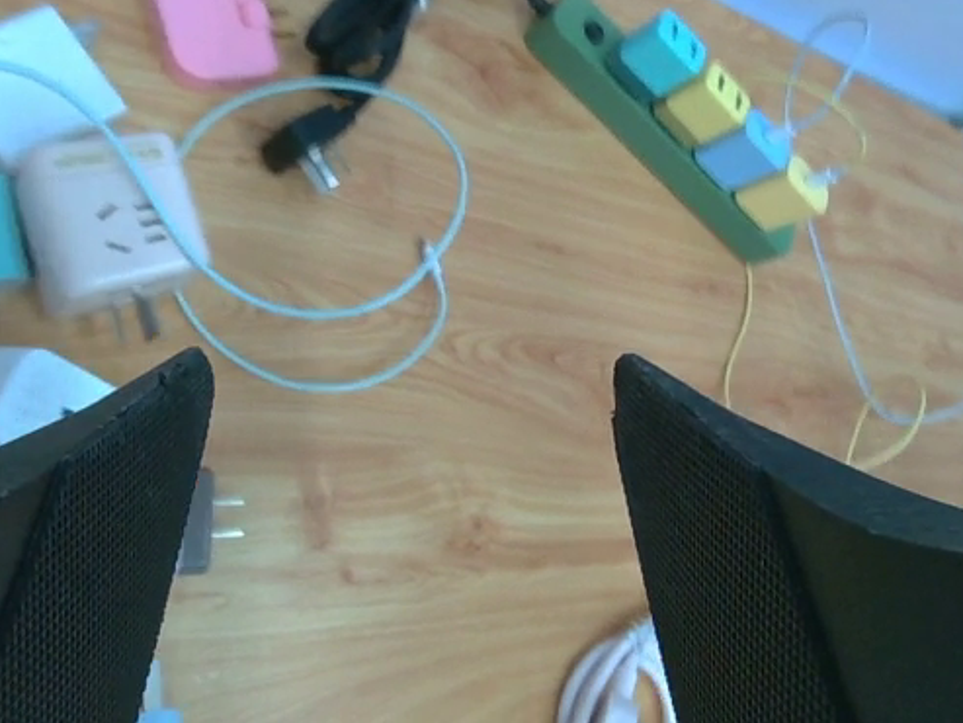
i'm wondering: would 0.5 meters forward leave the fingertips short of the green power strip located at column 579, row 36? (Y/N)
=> N
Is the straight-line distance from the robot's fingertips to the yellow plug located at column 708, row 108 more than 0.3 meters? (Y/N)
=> Y
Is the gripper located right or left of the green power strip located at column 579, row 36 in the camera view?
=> left
